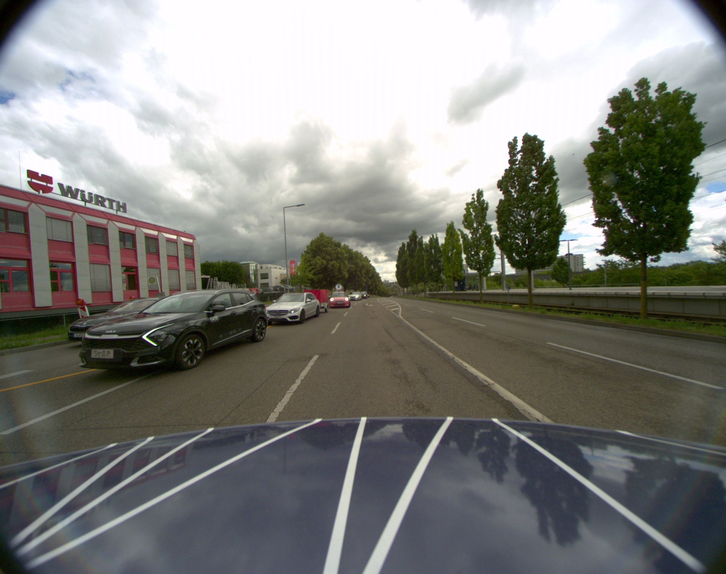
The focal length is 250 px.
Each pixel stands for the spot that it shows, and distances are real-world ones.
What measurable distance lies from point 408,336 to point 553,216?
11.0 m

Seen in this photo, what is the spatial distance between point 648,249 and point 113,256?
3082 cm

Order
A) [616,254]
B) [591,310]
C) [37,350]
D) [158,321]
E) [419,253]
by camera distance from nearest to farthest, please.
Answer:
[158,321] → [37,350] → [616,254] → [591,310] → [419,253]

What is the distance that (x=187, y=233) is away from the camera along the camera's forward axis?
27.9 metres

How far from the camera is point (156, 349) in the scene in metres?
4.61

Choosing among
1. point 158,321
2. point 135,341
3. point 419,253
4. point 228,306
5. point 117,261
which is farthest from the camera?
point 419,253

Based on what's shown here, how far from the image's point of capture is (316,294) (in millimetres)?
16750

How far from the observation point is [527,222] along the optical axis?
13481 millimetres

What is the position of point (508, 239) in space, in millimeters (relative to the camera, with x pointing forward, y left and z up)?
(14196, -8023, 2793)

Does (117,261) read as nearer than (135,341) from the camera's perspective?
No

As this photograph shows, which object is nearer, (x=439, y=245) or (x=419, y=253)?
(x=439, y=245)

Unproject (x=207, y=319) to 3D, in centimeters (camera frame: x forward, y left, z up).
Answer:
(579, 356, -67)

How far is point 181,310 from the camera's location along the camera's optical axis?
269 inches

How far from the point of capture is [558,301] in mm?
19563

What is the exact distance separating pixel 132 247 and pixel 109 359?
23991mm

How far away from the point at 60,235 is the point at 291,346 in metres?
20.5

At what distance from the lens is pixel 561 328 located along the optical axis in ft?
30.1

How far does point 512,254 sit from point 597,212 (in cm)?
507

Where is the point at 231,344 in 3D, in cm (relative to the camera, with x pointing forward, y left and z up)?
(648, 339, -138)

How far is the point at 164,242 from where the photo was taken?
79.9 feet

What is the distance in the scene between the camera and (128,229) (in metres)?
21.1

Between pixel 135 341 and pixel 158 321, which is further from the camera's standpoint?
pixel 158 321

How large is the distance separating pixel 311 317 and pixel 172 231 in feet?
72.8
